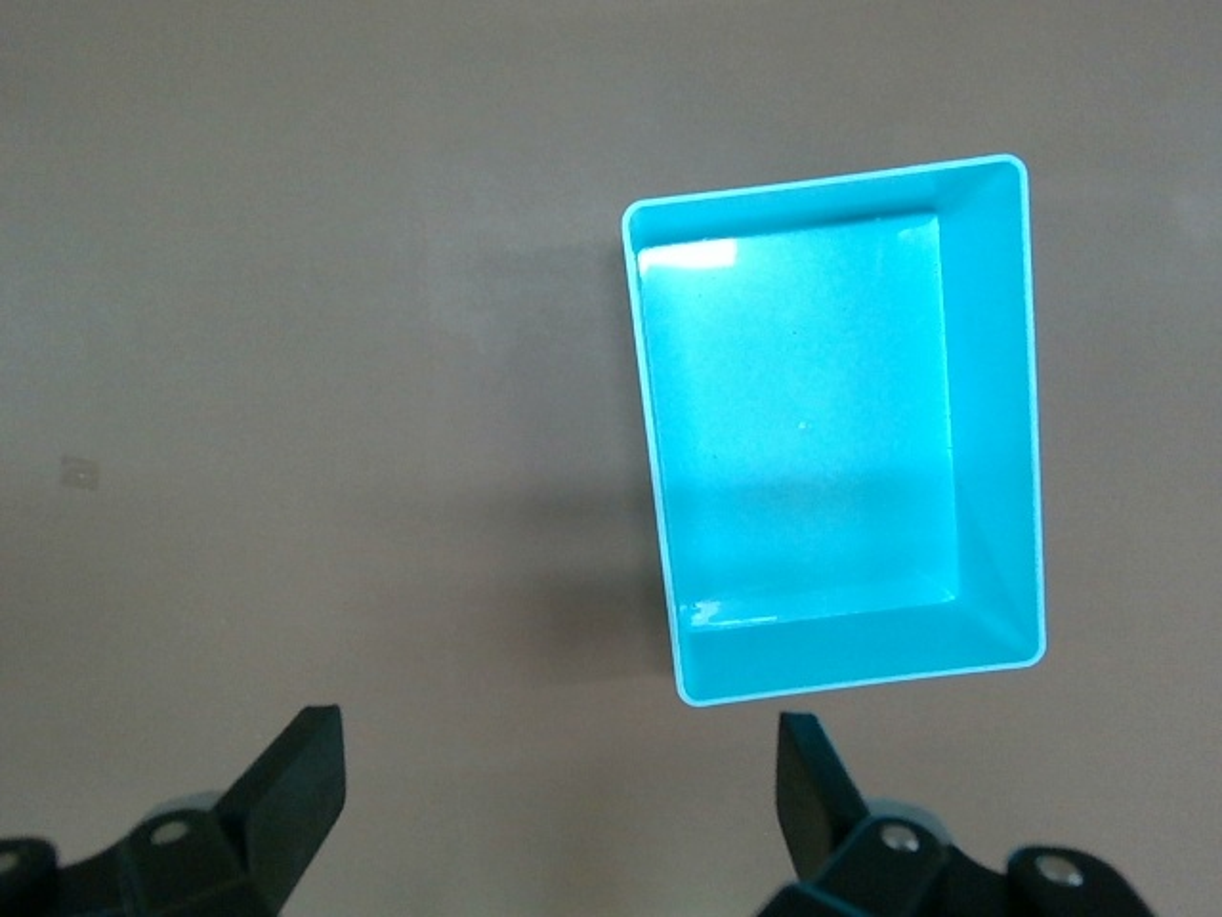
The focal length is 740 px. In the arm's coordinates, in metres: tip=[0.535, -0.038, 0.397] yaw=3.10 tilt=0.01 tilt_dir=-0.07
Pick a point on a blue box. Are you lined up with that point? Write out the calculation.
Blue box: pixel (833, 325)
Where the gripper would land: (604, 479)
Gap right in the picture: about 0.170 m
Gap up in the picture: about 0.113 m
Picture right, in the arm's axes = (cos(yaw), sin(yaw)) = (cos(3.10), sin(3.10)) = (-0.999, 0.042)
Picture up, in the arm's axes = (-sin(yaw), cos(yaw)) = (-0.042, -0.999)
Move = gap right * picture right + gap up * picture up = 0.170 * (-0.999, 0.042) + 0.113 * (-0.042, -0.999) = (-0.175, -0.106) m
Goal = tip + move = (0.535, -0.038) + (-0.175, -0.106) = (0.360, -0.144) m
Length of the move = sqrt((-0.175)^2 + (-0.106)^2) = 0.205 m
Lined up (within 0.02 m)? 0.205 >= 0.02, so no
